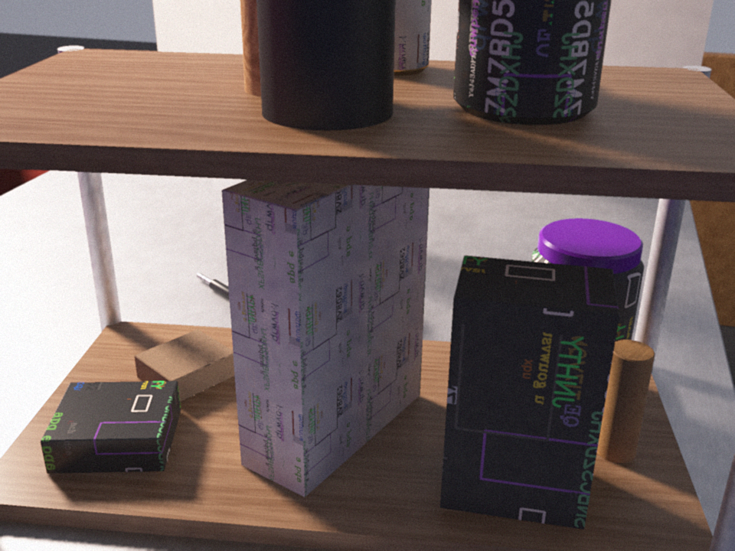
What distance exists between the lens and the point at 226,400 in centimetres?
66.5

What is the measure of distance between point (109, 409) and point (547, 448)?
1.041 feet

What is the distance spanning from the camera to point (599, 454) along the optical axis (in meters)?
0.604

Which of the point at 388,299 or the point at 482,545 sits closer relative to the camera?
the point at 482,545

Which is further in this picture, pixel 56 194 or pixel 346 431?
pixel 56 194

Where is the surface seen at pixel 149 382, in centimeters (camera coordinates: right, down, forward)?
(-17.0, 8.3, 63.5)

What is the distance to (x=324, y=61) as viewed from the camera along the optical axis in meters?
0.444

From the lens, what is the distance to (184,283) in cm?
88.9

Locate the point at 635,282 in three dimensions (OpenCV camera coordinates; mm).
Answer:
(199, 5, 605)

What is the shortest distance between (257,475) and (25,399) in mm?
240

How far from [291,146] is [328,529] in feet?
0.842

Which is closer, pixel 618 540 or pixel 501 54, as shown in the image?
pixel 501 54

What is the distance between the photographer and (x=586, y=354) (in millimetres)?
481

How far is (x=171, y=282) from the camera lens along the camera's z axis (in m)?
0.891

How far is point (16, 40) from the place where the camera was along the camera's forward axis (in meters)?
5.518

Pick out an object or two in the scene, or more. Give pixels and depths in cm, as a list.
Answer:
- plug [215,285]: 86.3 cm

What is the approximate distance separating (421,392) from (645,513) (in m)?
0.202

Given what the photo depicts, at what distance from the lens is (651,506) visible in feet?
1.828
